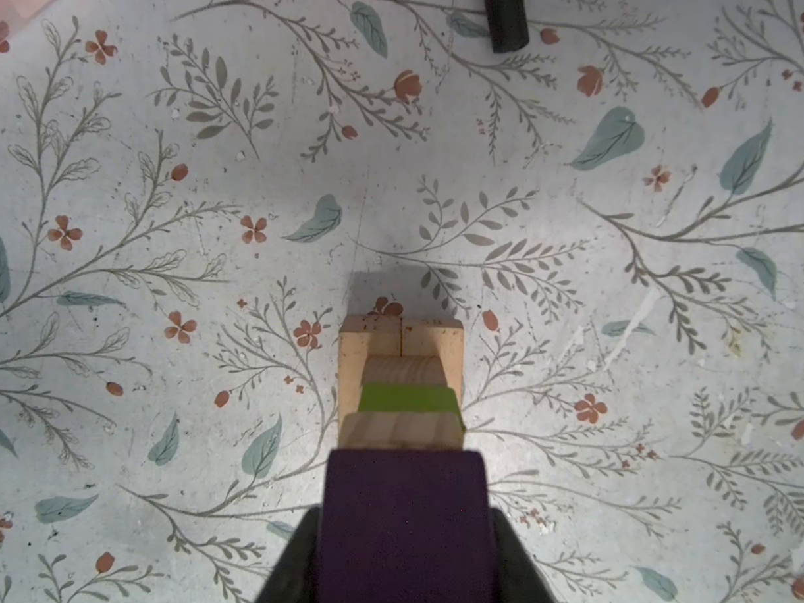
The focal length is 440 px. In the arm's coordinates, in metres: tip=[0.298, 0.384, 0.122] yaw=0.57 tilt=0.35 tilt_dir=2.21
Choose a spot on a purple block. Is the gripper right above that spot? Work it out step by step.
Purple block: at (405, 579)
Where the gripper would land: (401, 533)
Error right in the picture: about 0.001 m
Error up in the picture: about 0.005 m, ignoring height (the point only appears below the landing spot because of the viewpoint)
Picture right, in the arm's axes = (cos(yaw), sin(yaw)) = (cos(0.57), sin(0.57)) = (0.842, 0.540)
Picture up, in the arm's axes = (-sin(yaw), cos(yaw)) = (-0.540, 0.842)
Move = error right * picture right + error up * picture up = 0.001 * (0.842, 0.540) + 0.005 * (-0.540, 0.842) = (-0.002, 0.005) m
Goal = tip + move = (0.298, 0.384) + (-0.002, 0.005) = (0.296, 0.389) m
Length of the move = sqrt((-0.002)^2 + 0.005^2) = 0.005 m
Lined up (within 0.02 m)? 0.005 < 0.02, so yes
